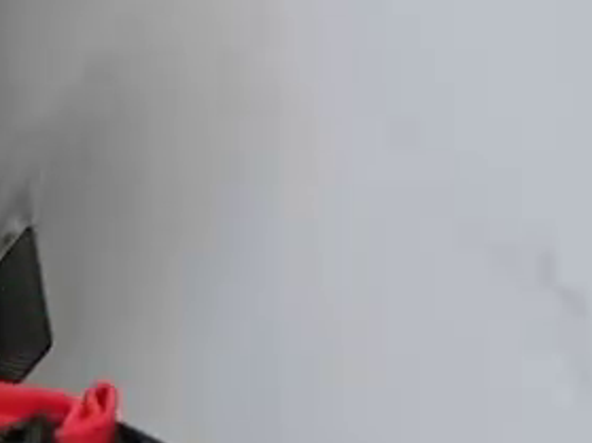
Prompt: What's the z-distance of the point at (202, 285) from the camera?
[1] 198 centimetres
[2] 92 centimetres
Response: 2

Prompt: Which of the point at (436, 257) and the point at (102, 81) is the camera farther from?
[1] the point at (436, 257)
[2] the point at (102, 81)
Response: 2

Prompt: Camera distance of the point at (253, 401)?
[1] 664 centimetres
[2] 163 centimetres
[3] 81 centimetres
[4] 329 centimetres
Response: 3

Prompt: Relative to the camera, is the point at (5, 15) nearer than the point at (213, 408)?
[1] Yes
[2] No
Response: 2

